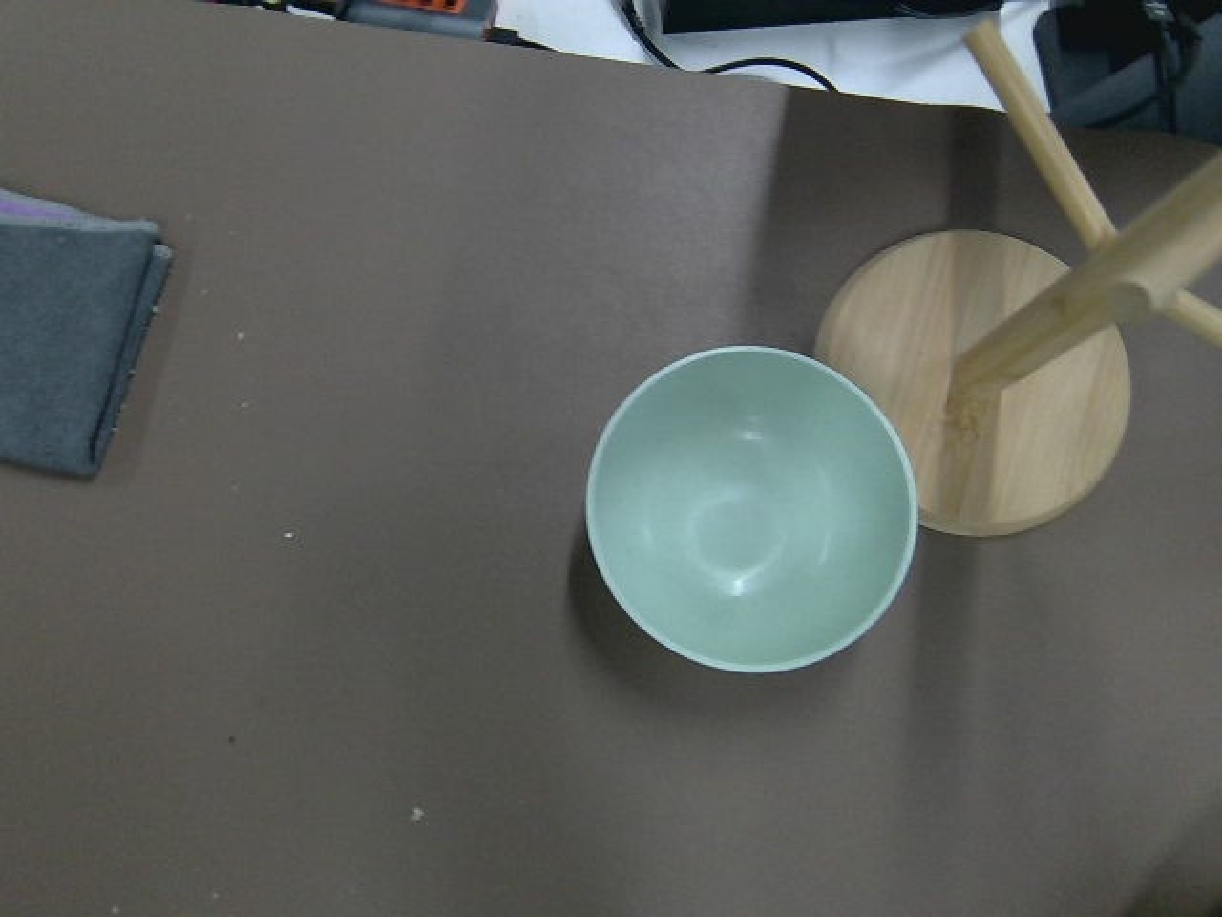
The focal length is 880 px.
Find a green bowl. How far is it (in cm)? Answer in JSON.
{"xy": [753, 491], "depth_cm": 40.8}
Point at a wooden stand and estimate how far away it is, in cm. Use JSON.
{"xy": [986, 344], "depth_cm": 38.0}
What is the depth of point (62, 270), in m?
0.424
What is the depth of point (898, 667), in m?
0.403
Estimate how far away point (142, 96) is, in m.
0.460
